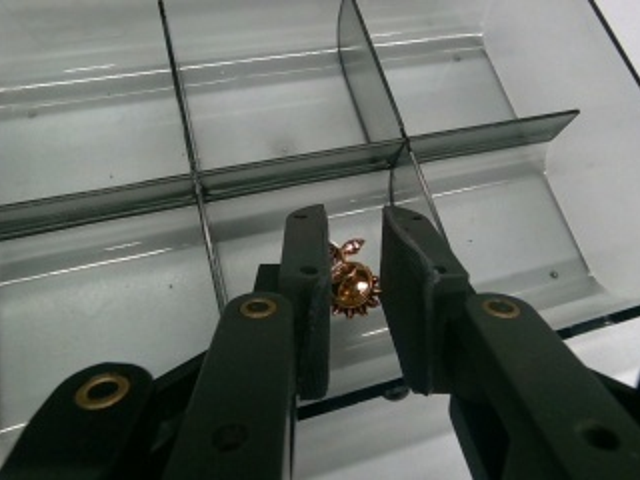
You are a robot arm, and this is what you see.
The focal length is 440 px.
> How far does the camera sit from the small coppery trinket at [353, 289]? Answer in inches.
4.3 in
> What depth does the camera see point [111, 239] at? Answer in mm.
124 mm
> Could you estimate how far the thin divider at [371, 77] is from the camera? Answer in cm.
13.6 cm
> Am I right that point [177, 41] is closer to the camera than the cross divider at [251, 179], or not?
nope
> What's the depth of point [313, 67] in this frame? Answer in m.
0.155 m
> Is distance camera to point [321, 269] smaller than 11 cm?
yep
